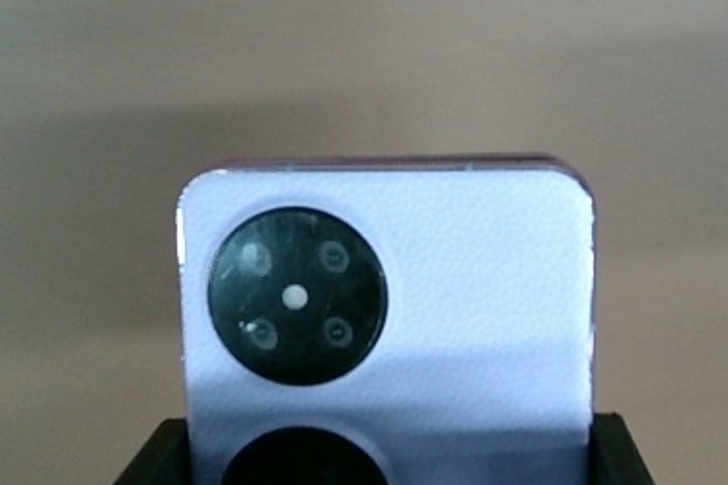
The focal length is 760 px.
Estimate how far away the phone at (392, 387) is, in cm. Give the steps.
True size ≈ 7.5 cm
Edges: (187, 387), (590, 387)
Size in the image = 590 - 187 = 403 px
Distance = focal length × true size / size in the image = 760 × 7.5 / 403 = 14.1 cm
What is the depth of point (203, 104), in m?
0.29
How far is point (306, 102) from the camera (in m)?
0.29
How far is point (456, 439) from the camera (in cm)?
14.0
